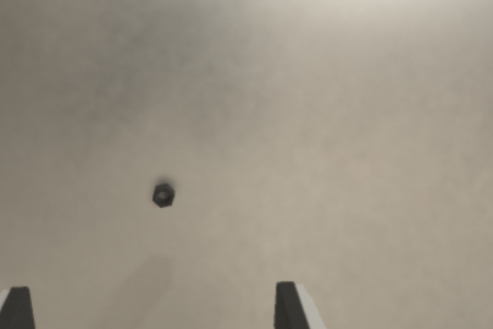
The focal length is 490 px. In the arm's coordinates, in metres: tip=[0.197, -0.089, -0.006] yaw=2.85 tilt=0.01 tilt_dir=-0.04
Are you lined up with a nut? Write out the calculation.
Nut: pixel (161, 201)
Spot straight below the gripper: (163, 188)
Gap right in the picture ≈ -0.001 m
Gap up in the picture ≈ -0.006 m
Picture right, in the arm's axes = (cos(yaw), sin(yaw)) = (cos(2.85), sin(2.85)) = (-0.958, 0.287)
Picture up, in the arm's axes = (-sin(yaw), cos(yaw)) = (-0.287, -0.958)
Move = gap right × picture right + gap up × picture up = -0.001 × (-0.958, 0.287) + (-0.006) × (-0.287, -0.958) = (0.003, 0.005) m
New position = tip + move = (0.197, -0.089) + (0.003, 0.005) = (0.200, -0.084) m
Distance to move = √(0.003² + 0.005²) = 0.006 m
Lined up (within 0.02 m)? 0.006 < 0.02, so yes
